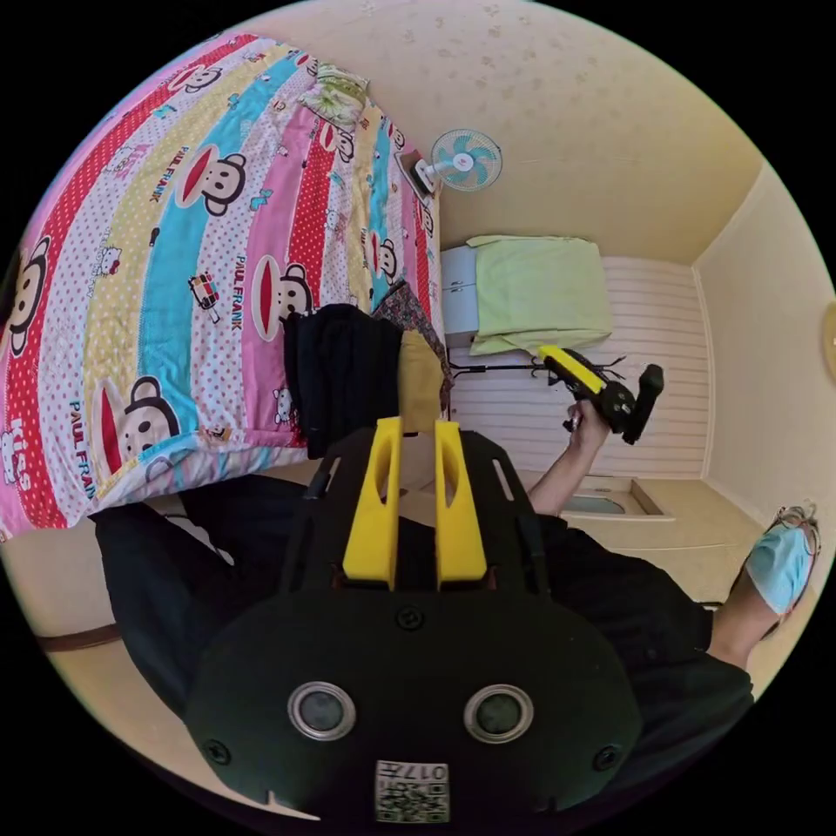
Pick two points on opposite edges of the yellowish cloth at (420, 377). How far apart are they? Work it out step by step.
Real size ≈ 29.5 cm
Endpoints: (420, 333), (420, 431)
Apparent size = 431 − 333 = 98 px
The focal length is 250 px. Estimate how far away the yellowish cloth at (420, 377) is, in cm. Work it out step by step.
Depth = focal length × real size ÷ apparent size = 250 × 29.5 ÷ 98 = 75.3 cm
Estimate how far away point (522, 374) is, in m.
2.02
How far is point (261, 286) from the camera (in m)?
0.41
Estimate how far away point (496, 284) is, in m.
1.67
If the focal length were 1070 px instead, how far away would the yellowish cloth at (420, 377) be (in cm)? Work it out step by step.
Depth = focal length × real size ÷ apparent size = 1070 × 29.5 ÷ 98 = 322.1 cm
